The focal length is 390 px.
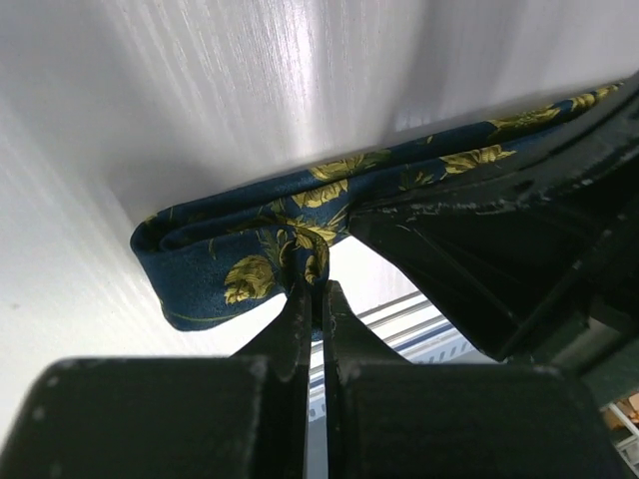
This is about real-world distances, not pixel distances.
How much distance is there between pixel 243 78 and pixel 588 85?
0.514 ft

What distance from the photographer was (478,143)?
17.0 cm

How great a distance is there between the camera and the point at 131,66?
103 millimetres

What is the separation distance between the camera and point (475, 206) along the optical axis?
0.120m

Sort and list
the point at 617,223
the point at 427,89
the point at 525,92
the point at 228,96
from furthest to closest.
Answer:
1. the point at 525,92
2. the point at 427,89
3. the point at 228,96
4. the point at 617,223

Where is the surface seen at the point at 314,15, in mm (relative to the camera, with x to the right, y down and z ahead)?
(-3, -63, 111)

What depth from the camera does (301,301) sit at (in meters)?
0.119

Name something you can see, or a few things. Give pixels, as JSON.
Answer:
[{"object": "navy tie", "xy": [240, 250]}]

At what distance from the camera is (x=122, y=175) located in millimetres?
123

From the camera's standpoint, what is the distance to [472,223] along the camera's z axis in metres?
0.125

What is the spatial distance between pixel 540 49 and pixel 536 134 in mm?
39

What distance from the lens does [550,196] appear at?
0.101m

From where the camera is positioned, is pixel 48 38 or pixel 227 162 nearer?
pixel 48 38

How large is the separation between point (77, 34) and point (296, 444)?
0.104 metres

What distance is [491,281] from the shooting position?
0.418ft

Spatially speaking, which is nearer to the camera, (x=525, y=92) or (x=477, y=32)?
(x=477, y=32)

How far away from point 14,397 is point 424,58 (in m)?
0.227

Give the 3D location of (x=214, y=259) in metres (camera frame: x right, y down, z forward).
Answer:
(-0.039, 0.008, 0.138)
